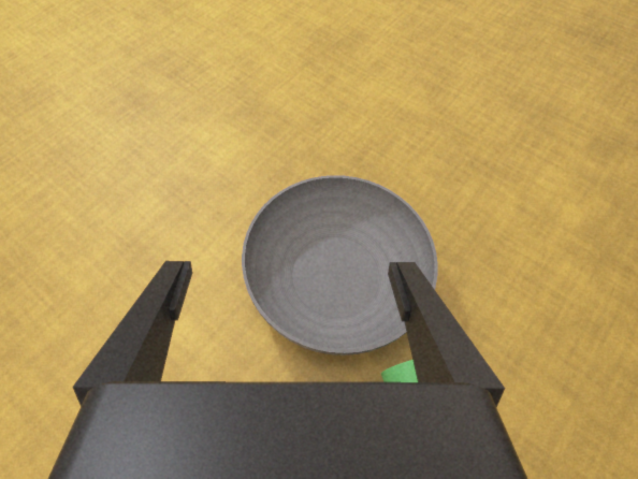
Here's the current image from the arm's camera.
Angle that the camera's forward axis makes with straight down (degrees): 28 deg
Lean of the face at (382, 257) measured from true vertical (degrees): 65 deg
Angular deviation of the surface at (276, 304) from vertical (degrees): 54 deg
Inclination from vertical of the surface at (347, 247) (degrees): 90 deg
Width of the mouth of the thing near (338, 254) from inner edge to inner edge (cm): 12.4 cm
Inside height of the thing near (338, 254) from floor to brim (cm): 3.5 cm
